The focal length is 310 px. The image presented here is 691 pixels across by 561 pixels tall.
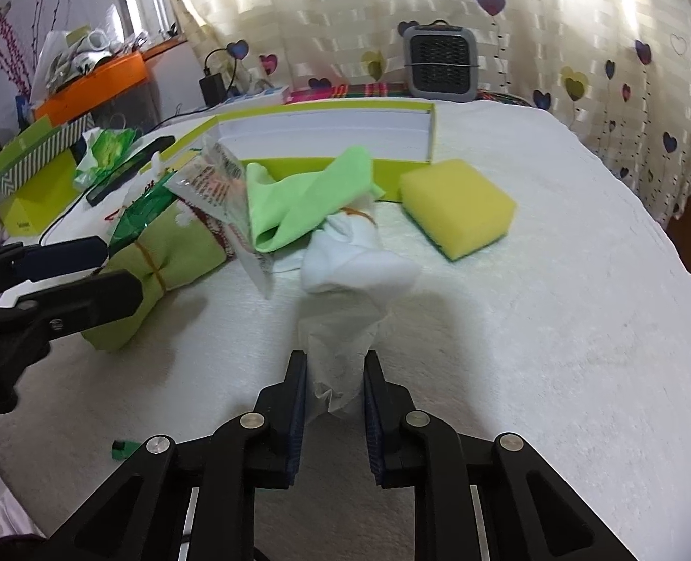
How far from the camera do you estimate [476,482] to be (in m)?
0.064

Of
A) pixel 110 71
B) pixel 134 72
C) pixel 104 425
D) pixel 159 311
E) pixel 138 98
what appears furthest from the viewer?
pixel 138 98

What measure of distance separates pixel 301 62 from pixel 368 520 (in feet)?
2.248

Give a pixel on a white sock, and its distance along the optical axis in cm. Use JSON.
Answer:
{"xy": [352, 257], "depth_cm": 14.1}

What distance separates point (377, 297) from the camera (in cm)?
13.4

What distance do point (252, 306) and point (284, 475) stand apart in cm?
10.9

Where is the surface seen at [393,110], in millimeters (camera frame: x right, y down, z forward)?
(53, -178, 288)

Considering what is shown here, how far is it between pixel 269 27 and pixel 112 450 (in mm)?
698

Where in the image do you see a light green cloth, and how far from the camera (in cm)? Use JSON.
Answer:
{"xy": [311, 196], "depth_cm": 15.8}

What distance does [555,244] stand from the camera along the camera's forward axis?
0.170 m

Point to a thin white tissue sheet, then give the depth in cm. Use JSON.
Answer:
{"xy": [340, 342], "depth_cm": 12.8}

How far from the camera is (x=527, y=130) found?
30.7cm

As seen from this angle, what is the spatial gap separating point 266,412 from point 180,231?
0.117 m

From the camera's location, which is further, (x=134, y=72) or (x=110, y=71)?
(x=134, y=72)

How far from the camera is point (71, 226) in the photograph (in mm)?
288

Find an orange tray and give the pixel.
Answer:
(90, 85)

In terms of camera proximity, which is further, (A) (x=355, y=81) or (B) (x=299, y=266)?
(A) (x=355, y=81)

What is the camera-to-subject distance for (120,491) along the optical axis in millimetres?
44

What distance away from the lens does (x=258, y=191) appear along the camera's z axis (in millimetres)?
173

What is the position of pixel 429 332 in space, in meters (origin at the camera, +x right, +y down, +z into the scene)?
(0.039, 0.024, 0.139)

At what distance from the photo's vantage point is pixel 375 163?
19.0 cm
